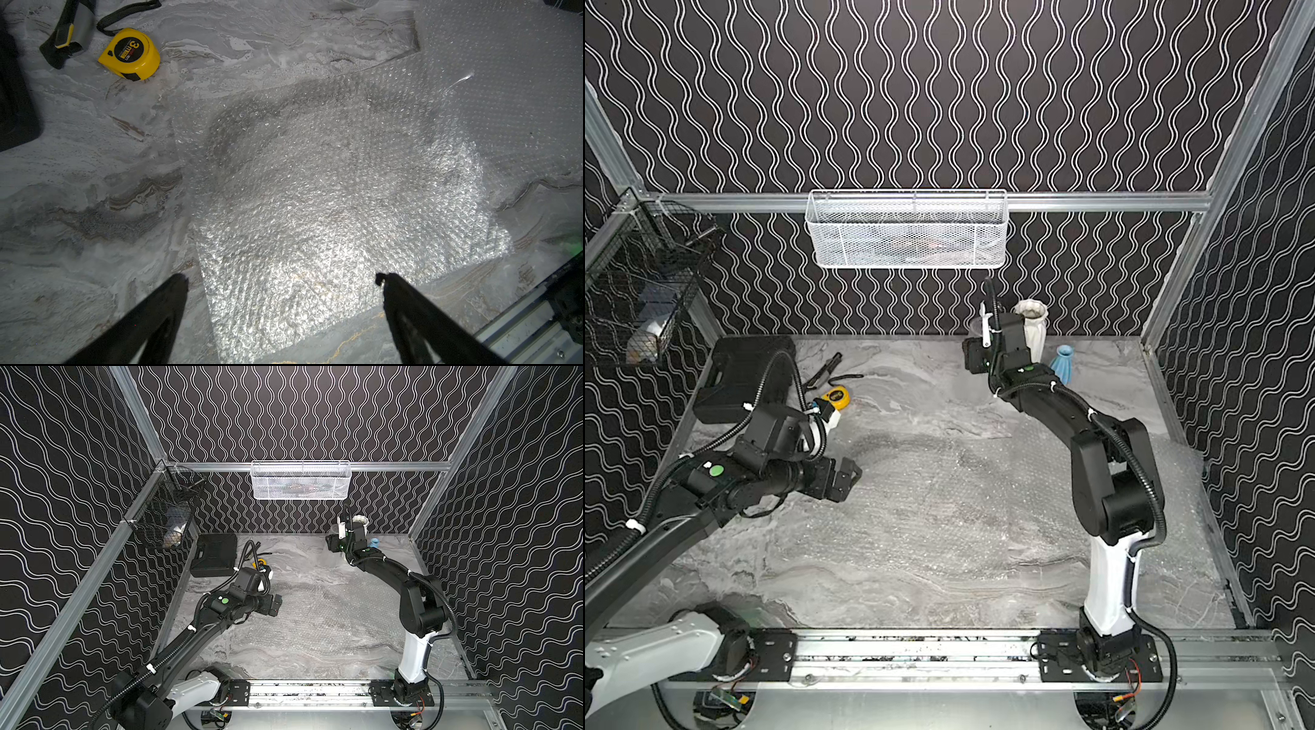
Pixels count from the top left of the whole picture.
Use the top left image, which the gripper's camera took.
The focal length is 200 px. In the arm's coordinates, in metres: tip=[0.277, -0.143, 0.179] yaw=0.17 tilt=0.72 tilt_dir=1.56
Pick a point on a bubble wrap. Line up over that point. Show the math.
Bubble wrap: pixel (331, 205)
Going straight down, the gripper lands at: (267, 248)
Error right in the image ≈ 0.087 m
Error up in the image ≈ 0.053 m
Image right, in the arm's axes = (cos(yaw), sin(yaw)) = (cos(0.17), sin(0.17)) = (0.986, 0.169)
Image up, in the arm's axes = (-sin(yaw), cos(yaw)) = (-0.169, 0.986)
Move = error right * image right + error up * image up = 0.087 * (0.986, 0.169) + 0.053 * (-0.169, 0.986) = (0.077, 0.067) m
New position = tip + move = (0.277, -0.143) + (0.077, 0.067) = (0.354, -0.076) m
Distance to move = sqrt(0.077^2 + 0.067^2) = 0.102 m
Already lined up (within 0.02 m)? 0.102 >= 0.02, so no
